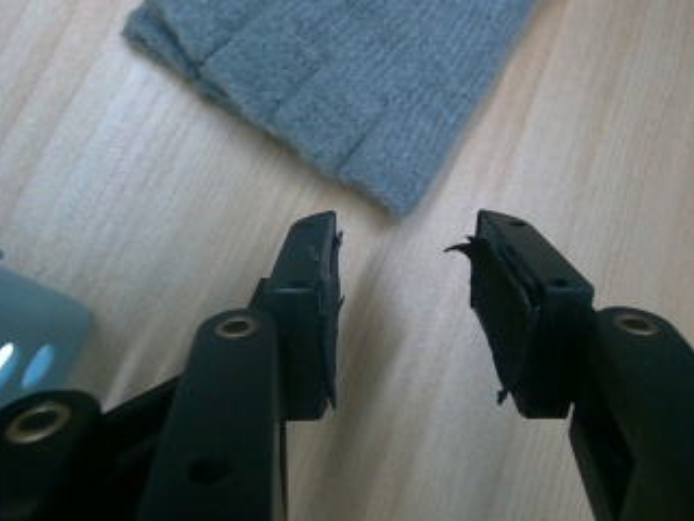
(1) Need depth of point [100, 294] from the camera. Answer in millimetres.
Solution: approximately 124 millimetres
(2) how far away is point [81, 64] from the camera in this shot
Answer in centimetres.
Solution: approximately 13.6 centimetres
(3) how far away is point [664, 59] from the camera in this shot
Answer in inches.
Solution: approximately 6.7 inches
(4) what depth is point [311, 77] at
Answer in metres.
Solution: approximately 0.143 metres
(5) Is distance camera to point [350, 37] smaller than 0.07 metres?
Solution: nope
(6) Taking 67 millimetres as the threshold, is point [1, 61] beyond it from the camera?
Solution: yep
